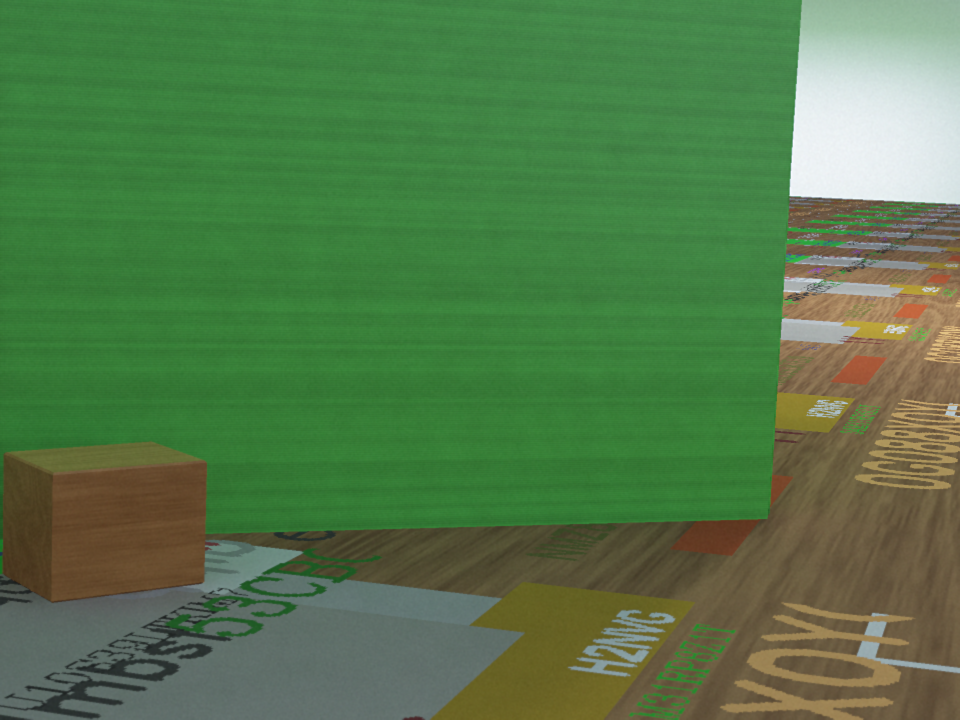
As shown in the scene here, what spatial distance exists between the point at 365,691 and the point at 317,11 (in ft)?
0.627

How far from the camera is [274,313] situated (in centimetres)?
45.4

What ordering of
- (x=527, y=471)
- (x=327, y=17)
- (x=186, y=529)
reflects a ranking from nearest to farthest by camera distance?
1. (x=186, y=529)
2. (x=327, y=17)
3. (x=527, y=471)

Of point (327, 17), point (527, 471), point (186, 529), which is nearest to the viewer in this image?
point (186, 529)

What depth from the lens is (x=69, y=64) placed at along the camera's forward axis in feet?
1.412

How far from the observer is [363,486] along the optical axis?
46.7 centimetres

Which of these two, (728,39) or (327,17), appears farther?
(728,39)

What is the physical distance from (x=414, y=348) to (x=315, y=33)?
3.37 inches

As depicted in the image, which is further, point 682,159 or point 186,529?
point 682,159

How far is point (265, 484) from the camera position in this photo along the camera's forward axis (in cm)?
45.9

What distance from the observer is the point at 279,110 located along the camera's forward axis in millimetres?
447

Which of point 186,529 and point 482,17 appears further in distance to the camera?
point 482,17

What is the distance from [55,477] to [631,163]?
0.183 metres

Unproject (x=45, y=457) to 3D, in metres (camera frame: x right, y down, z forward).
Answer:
(-0.098, 0.022, 0.396)

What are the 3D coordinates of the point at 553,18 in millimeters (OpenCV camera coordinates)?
(19, -90, 466)

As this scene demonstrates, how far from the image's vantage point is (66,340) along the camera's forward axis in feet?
1.439

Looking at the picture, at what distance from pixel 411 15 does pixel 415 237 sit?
57 mm

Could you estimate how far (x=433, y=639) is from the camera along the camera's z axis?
368 millimetres

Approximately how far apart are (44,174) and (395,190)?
0.089 m

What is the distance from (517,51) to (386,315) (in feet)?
0.255

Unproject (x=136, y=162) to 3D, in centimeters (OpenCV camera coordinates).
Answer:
(-8.5, -4.9, 43.8)

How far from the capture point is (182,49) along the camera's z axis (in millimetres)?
438

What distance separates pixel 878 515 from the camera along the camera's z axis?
0.516 meters
